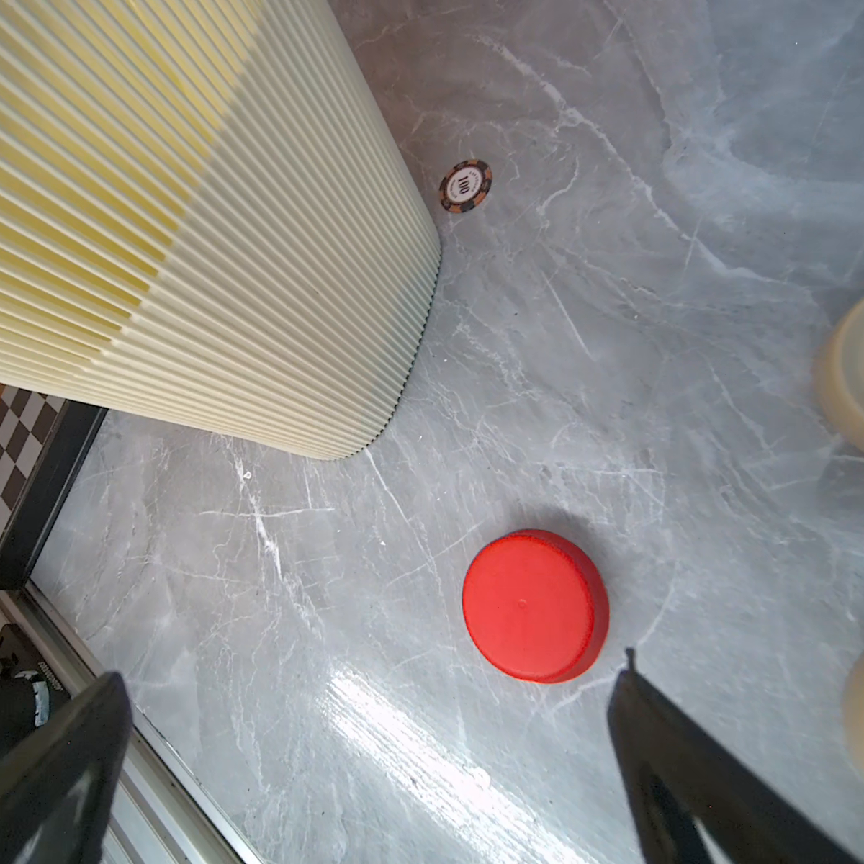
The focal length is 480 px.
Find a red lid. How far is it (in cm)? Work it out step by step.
Pixel: (535, 601)
Opposite edges: (469, 630), (603, 585)
Size in the image = sqrt((603 - 469)**2 + (630 - 585)**2) = 141 px
Physical size ~ 6.9 cm
Depth = focal length * physical size / size in the image = 480 * 6.9 / 141 = 23.5 cm
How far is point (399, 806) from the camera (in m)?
0.277
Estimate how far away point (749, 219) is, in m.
0.260
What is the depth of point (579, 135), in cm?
32.4
